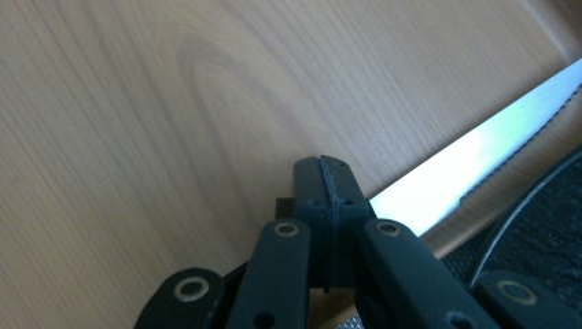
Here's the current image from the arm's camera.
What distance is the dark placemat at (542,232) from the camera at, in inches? 3.3 inches
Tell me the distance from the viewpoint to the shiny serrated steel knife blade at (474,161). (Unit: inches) 4.2 inches
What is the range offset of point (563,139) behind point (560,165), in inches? 0.9 inches
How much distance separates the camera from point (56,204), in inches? 4.7 inches
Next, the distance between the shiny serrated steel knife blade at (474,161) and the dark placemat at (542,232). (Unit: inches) 1.3 inches
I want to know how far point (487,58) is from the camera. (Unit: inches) 4.3 inches
